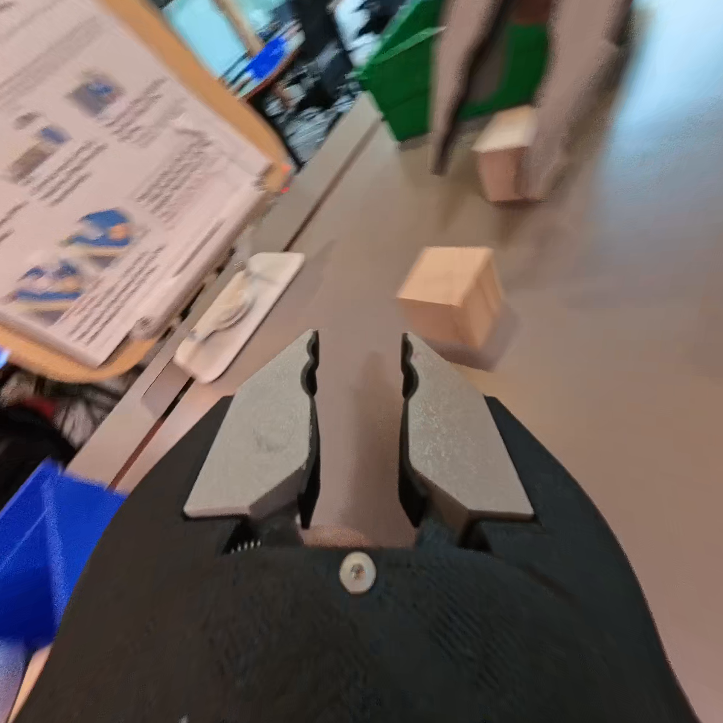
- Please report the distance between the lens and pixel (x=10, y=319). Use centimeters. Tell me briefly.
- The z-distance from the camera to pixel (x=10, y=319) is 24.7 centimeters.
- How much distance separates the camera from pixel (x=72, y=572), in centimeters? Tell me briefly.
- Pixel (x=72, y=572) has a depth from the camera of 17.0 centimeters.
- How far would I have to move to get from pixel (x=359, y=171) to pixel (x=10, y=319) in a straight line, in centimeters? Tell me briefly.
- The distance of pixel (x=359, y=171) from pixel (x=10, y=319) is about 47.2 centimeters.
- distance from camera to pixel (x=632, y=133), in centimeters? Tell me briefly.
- In this image, the depth of pixel (x=632, y=133) is roughly 25.4 centimeters.
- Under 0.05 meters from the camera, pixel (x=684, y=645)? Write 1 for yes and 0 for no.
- 0
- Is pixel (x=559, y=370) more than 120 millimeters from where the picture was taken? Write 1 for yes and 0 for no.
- 1
